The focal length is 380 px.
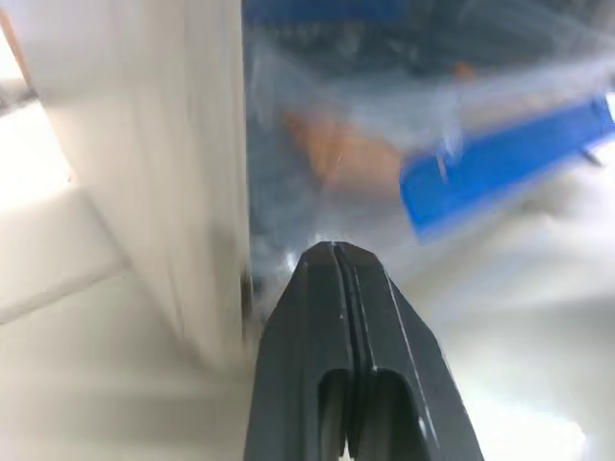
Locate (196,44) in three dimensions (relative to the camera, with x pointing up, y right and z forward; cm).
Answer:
(3.0, -1.8, 6.0)

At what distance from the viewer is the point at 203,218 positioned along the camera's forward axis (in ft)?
0.260

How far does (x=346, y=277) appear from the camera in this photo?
7.3cm

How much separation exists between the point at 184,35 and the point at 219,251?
43 millimetres

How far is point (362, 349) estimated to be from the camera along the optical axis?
2.37 inches

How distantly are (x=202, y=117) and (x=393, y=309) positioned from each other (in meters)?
0.047

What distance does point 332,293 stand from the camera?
0.069m

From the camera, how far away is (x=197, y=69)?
0.062 meters

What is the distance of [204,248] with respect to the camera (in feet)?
0.277

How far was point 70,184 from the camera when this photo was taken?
224 millimetres

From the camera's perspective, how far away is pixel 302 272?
0.074 m

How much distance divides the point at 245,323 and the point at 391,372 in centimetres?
5.8

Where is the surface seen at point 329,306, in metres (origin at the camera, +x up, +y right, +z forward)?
(-0.013, 0.004, 0.066)

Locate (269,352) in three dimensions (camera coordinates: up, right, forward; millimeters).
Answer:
(-20, -6, 62)

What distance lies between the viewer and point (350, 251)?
0.264 feet
